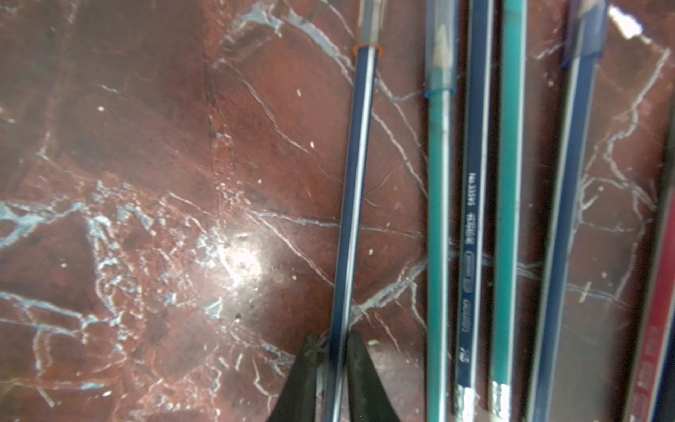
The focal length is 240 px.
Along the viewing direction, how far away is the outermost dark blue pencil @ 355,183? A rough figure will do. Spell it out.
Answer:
Eighty-nine millimetres
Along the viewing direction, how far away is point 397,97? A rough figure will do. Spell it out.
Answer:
Ninety millimetres
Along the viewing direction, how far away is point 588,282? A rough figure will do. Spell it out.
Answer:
One hundred millimetres
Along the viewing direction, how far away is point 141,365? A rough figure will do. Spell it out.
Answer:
Ninety-seven millimetres
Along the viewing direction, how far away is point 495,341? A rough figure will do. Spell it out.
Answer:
Ninety-six millimetres
